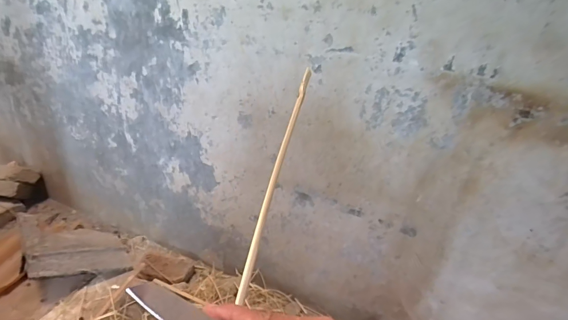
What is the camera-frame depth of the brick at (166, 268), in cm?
108.9
